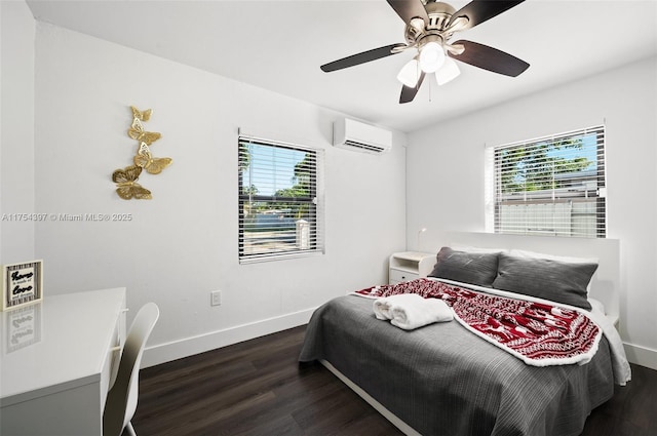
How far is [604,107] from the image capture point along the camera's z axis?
2.48 metres

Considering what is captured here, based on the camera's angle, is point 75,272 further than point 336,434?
Yes

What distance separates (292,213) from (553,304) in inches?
97.1

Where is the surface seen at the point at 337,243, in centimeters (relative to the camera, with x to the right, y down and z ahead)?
(11, 32, 342)

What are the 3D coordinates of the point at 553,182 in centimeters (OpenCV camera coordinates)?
(231, -37, 285)

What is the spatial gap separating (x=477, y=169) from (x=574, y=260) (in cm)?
138

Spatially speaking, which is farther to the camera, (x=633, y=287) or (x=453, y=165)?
(x=453, y=165)

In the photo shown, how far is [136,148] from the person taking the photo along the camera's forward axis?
216cm

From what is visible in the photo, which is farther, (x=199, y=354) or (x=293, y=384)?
(x=199, y=354)

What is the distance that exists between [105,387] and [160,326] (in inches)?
59.0

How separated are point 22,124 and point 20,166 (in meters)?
0.26

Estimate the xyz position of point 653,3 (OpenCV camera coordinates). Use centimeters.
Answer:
(197, -130, 168)

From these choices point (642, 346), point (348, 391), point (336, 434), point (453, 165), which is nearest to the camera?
point (336, 434)

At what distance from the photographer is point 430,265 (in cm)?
350

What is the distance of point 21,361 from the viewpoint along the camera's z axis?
80 cm

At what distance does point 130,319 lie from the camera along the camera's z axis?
85.8 inches

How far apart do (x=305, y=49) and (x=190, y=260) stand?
1.98 metres

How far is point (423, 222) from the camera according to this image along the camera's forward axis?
3.98 metres

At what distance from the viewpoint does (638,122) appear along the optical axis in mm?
2309

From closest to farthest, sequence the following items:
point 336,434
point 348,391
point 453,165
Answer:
point 336,434, point 348,391, point 453,165

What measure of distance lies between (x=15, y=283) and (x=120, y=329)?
49 cm

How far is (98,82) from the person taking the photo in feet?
6.63

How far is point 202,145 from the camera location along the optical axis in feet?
8.09
